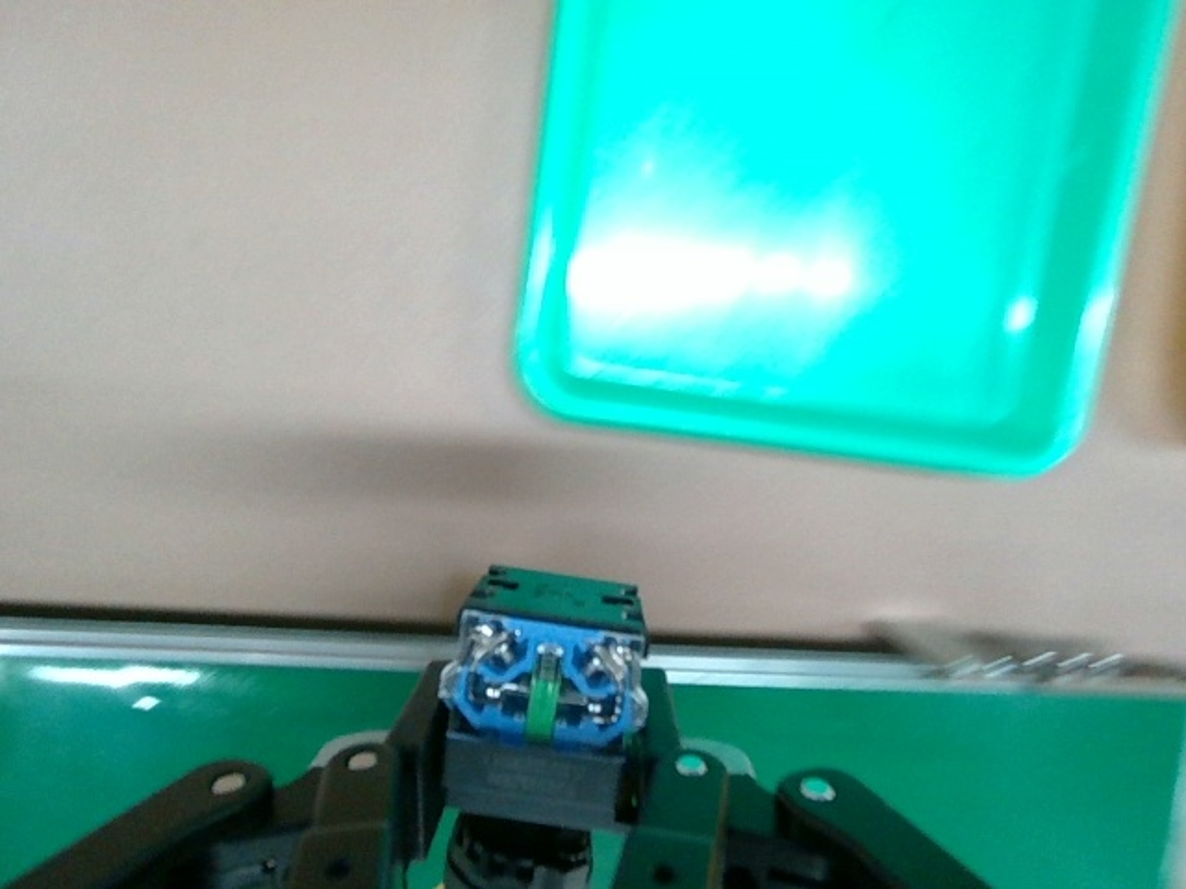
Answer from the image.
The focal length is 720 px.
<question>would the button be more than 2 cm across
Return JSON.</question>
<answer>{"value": true}</answer>
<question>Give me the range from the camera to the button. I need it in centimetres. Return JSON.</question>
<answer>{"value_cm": 13}</answer>
